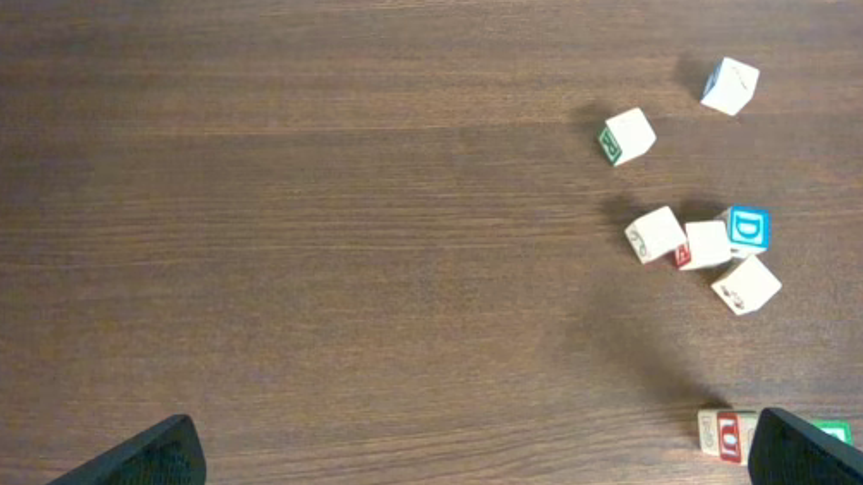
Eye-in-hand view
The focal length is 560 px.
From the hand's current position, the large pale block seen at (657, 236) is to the right.
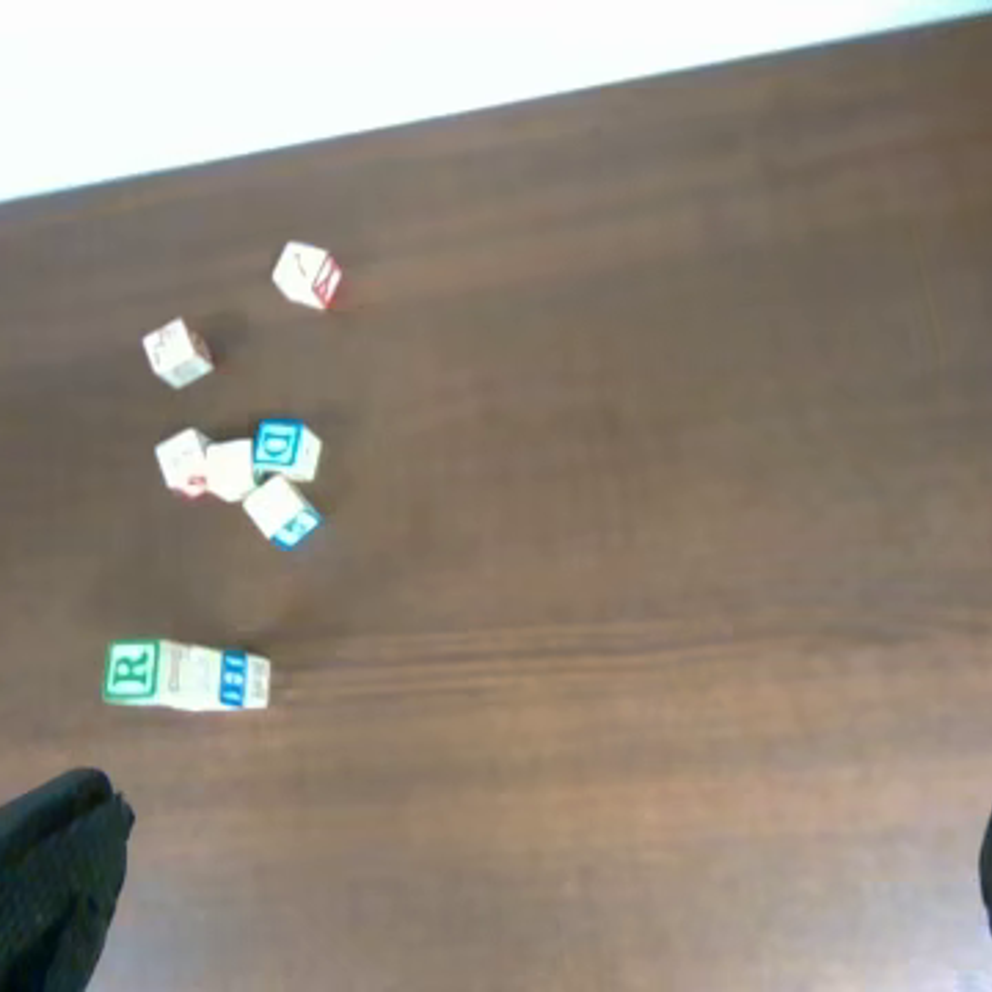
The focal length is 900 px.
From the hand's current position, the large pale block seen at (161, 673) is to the left.
